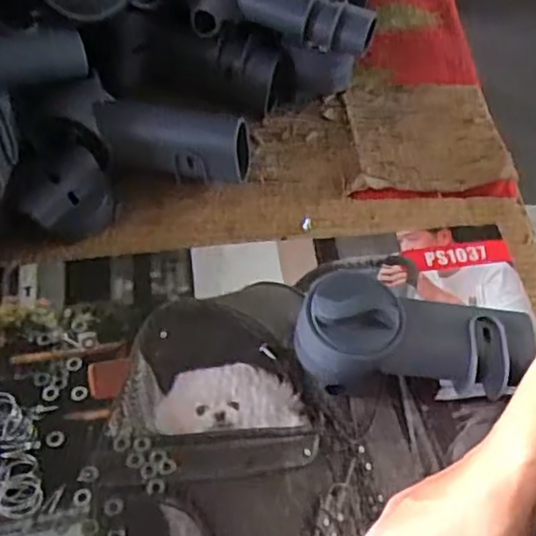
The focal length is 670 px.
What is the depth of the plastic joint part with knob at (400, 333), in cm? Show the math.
Edge pixels: (294, 327), (535, 341)
True size ≈ 16.5 cm
Apparent size = √((535 - 294)² + (341 - 327)²) = 241 px
Distance = focal length · true size / apparent size = 670 · 16.5 / 241 = 45.9 cm
